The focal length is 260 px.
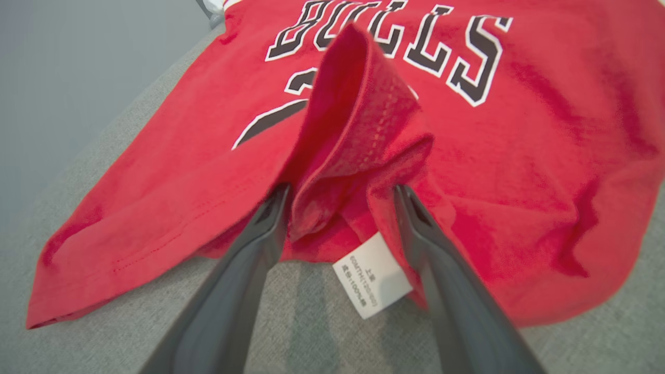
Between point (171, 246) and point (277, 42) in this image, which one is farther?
point (277, 42)

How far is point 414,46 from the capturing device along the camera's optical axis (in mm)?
148

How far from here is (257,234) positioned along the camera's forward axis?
0.254ft

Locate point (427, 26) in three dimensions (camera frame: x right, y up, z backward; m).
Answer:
(0.057, 0.089, -0.146)

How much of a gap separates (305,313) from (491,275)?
0.077 metres

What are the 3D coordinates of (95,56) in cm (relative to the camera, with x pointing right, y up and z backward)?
(-37.3, 19.2, -38.3)

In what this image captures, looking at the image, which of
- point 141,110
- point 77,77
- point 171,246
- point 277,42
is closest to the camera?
point 171,246

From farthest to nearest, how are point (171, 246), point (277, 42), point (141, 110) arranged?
point (141, 110)
point (277, 42)
point (171, 246)

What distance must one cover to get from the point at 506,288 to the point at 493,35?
0.126 meters

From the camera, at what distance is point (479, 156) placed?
0.116 m

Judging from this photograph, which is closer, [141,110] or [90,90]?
[141,110]

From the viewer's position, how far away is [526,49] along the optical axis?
0.126m

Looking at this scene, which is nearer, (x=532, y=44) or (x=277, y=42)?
(x=532, y=44)

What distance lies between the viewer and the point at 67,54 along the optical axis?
0.356m

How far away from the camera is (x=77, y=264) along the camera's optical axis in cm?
13.4

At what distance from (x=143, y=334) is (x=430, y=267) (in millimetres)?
146

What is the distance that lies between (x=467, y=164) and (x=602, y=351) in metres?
0.087

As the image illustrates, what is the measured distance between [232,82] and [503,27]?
17.0 centimetres

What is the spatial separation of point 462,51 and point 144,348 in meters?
0.229

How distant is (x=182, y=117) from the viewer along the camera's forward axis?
178 millimetres

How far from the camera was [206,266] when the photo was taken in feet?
0.426

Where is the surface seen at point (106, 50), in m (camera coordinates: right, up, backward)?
(-0.359, 0.205, -0.389)

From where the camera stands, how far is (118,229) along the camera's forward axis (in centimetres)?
12.7
